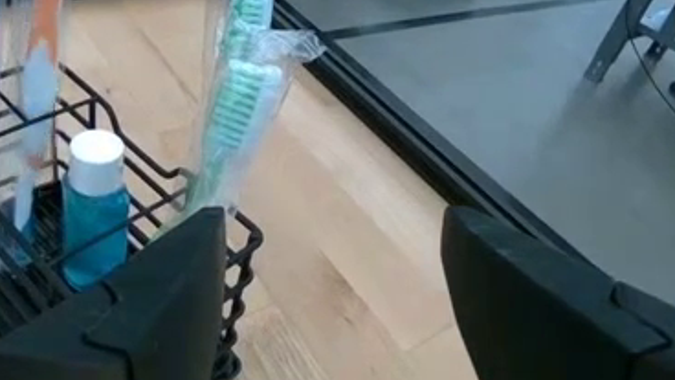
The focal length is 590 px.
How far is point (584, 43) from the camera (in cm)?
283.1
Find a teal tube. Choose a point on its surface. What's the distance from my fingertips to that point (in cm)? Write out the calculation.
Where the fingertips would meet: pixel (333, 228), depth ≈ 10.9 cm
Teal tube: pixel (94, 208), depth ≈ 25.8 cm
Forward = object depth - fingertip depth = 25.8 - 10.9 = 14.9 cm
Right of the fingertips ≈ -9.0 cm
Down from the fingertips ≈ 1.7 cm
Straight-line distance = sqrt(forward^2 + right^2 + down^2) = sqrt(14.9^2 + (-9.0)^2 + 1.7^2) = 17.5 cm
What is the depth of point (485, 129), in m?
2.080
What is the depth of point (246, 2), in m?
0.207
